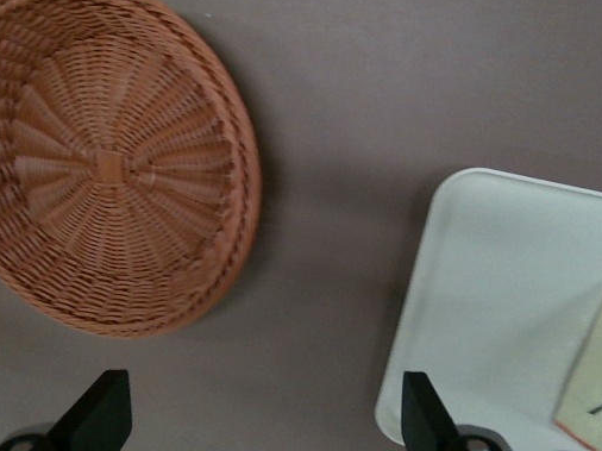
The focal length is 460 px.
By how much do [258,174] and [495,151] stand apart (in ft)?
0.598

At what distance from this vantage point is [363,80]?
1.180 ft

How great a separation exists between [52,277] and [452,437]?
1.385 feet

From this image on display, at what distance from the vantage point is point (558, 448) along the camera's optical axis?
0.407 m

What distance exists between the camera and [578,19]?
1.048 feet

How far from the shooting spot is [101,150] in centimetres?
40.9

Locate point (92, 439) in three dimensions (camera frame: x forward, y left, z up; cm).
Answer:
(12.0, 5.5, -5.6)

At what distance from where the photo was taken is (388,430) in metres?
0.430

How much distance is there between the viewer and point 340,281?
409 millimetres

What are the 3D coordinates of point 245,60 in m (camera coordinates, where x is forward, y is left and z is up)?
(0.373, 0.045, 0.134)

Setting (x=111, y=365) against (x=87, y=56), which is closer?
(x=87, y=56)

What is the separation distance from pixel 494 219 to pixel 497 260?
34 millimetres

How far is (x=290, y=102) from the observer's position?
1.231 feet

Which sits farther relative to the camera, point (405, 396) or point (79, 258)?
point (79, 258)

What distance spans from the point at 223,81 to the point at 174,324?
0.203 meters

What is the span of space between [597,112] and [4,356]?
0.624m

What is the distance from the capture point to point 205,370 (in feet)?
1.526

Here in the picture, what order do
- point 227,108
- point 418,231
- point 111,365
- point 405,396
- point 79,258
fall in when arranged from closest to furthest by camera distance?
point 405,396
point 227,108
point 418,231
point 79,258
point 111,365

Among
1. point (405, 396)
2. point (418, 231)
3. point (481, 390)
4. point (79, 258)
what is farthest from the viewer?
point (79, 258)

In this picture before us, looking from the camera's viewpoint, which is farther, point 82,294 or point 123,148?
point 82,294

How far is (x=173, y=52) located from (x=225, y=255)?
16.4 centimetres

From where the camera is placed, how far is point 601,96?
32.9cm

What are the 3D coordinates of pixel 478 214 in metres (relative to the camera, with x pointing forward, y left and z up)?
(0.367, -0.142, 0.008)
